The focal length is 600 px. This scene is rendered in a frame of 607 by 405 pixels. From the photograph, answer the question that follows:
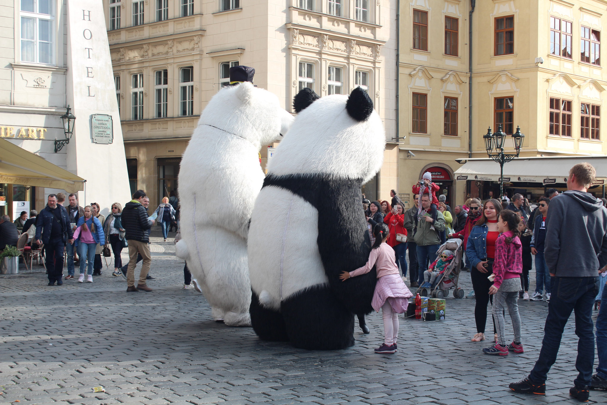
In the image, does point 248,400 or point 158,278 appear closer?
point 248,400

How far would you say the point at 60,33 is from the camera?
52.9ft

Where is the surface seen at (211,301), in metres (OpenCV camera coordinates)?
(-1.04, 1.12, 6.83)

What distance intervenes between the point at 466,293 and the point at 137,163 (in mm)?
19286

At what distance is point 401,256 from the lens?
1127cm

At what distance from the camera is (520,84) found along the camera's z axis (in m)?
28.1

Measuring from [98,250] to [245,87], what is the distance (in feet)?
22.2

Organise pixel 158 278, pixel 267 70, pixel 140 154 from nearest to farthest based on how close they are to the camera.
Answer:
pixel 158 278, pixel 267 70, pixel 140 154

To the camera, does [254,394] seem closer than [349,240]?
Yes

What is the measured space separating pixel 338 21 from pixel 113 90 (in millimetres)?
10953

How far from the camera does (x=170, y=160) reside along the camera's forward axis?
25.6 meters

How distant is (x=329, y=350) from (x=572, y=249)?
94.8 inches

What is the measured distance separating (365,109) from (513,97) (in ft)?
81.5

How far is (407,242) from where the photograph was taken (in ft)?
36.2

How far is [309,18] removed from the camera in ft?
77.0

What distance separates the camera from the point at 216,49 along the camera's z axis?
939 inches

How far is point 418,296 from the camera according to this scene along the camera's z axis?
305 inches

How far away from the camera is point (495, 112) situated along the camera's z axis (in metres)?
28.7

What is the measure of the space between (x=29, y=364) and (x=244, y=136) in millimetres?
3211

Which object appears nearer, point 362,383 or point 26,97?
point 362,383

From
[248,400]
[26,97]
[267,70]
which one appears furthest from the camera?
[267,70]

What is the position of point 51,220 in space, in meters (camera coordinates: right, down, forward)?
(-4.67, 0.33, 11.09)

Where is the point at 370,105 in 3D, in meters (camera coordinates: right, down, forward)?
(0.64, -0.93, 5.71)
